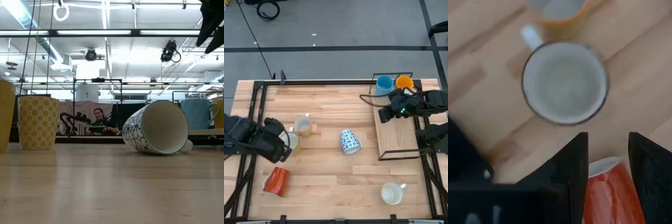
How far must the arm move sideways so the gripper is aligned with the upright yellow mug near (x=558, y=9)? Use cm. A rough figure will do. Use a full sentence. Lining my fingers up with the upright yellow mug near (x=558, y=9) takes a sideways move of 6 cm to the left.
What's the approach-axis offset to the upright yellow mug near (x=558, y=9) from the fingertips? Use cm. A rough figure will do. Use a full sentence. Along the gripper's pointing direction, the upright yellow mug near (x=558, y=9) lies ahead of the fingertips by 27 cm.
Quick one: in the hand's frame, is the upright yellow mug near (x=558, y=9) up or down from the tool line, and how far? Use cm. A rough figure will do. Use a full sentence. The end-effector-frame vertical offset from the gripper line to the upright yellow mug near (x=558, y=9) comes out to 8 cm up.
